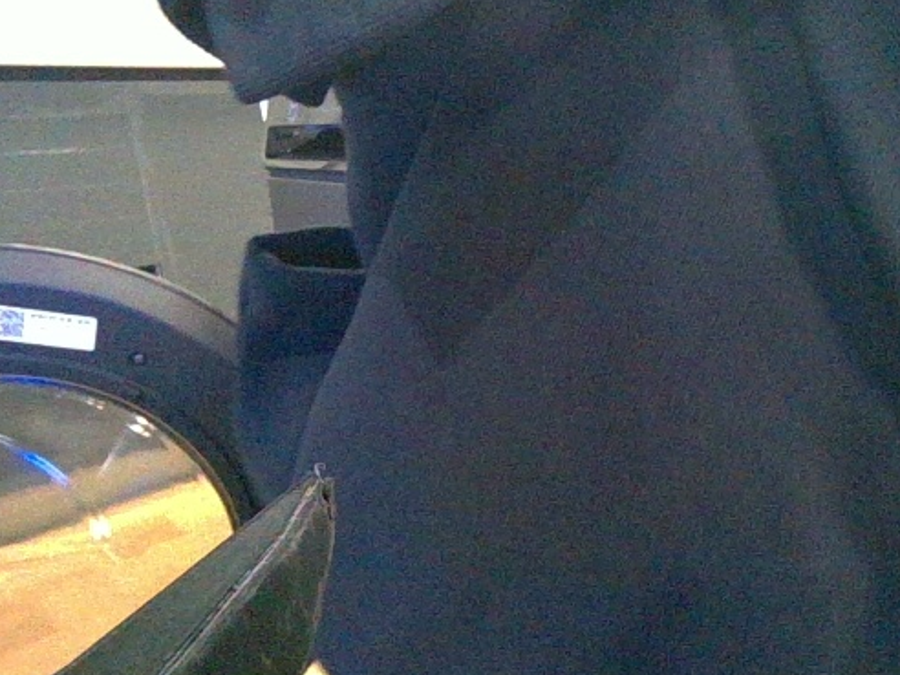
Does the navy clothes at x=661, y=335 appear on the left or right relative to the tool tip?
It's right for the navy clothes at x=661, y=335.

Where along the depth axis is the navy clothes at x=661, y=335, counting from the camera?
Approximately 159 millimetres.

